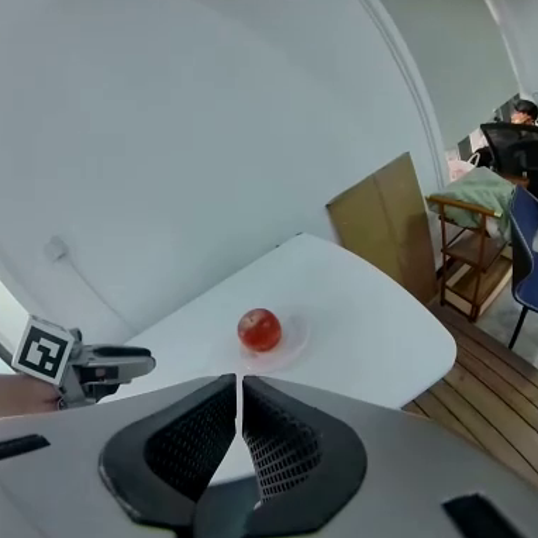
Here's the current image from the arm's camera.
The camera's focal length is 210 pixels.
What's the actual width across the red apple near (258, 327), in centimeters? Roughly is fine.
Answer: 8 centimeters, roughly.
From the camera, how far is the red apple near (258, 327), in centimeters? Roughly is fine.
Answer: Somewhere near 36 centimeters.
